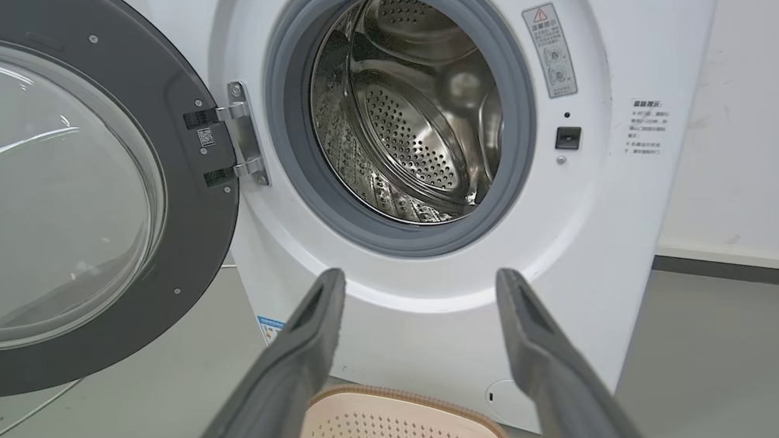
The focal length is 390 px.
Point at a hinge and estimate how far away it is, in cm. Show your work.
Pixel: (234, 115)
Edges: (226, 86), (250, 176)
Size in the image = sqrt((250 - 226)**2 + (176 - 86)**2) = 93 px
True size ~ 12.0 cm
Distance = focal length * true size / size in the image = 390 * 12.0 / 93 = 50.3 cm
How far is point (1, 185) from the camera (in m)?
0.371
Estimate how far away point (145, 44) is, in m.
0.406
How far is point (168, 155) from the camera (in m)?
0.456
